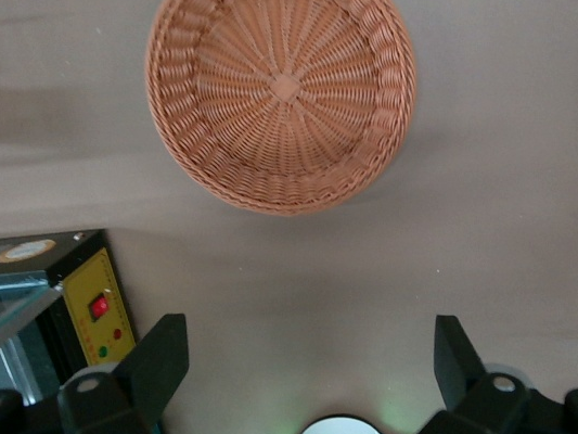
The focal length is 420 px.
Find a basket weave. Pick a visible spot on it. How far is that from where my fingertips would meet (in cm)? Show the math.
Where the fingertips would meet: at (314, 321), depth: about 16.3 cm
Basket weave: at (281, 64), depth: about 49.5 cm
Forward = object depth - fingertip depth = 49.5 - 16.3 = 33.2 cm
Right of the fingertips: about -6.4 cm
Down from the fingertips: about -19.6 cm
Straight-line distance = sqrt(forward^2 + right^2 + down^2) = sqrt(33.2^2 + (-6.4)^2 + (-19.6)^2) = 39.1 cm
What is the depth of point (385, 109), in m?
0.486
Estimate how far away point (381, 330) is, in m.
0.612
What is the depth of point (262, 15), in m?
0.477
